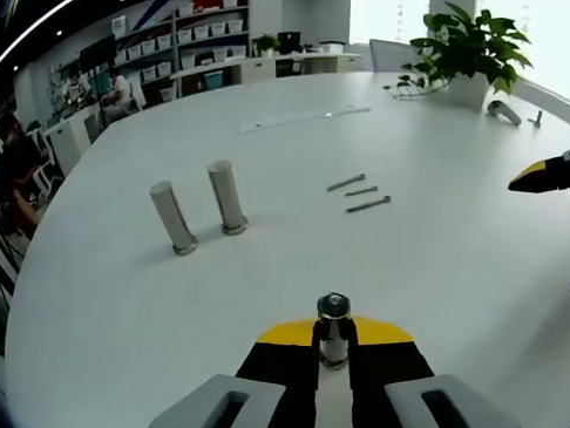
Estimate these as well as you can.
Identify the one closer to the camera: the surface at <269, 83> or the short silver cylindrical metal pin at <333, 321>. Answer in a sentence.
It's the short silver cylindrical metal pin at <333, 321>.
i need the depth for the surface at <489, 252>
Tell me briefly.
Depth: 6.6 in.
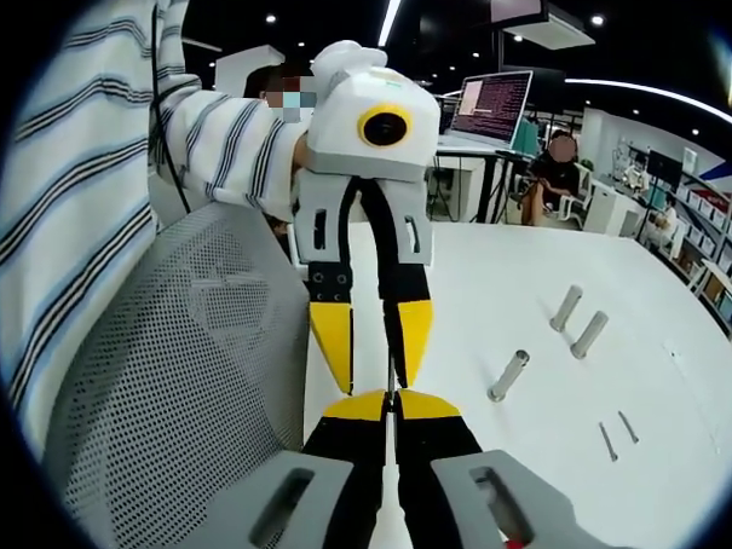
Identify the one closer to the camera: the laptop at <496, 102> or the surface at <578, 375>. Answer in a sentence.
It's the surface at <578, 375>.
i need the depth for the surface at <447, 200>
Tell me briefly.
Depth: 93.0 in.
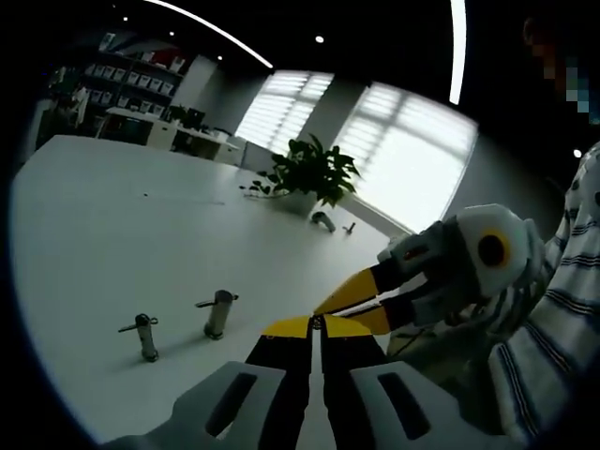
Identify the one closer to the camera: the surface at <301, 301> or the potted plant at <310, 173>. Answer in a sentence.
It's the surface at <301, 301>.
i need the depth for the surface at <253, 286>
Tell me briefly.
Depth: 12.4 in.
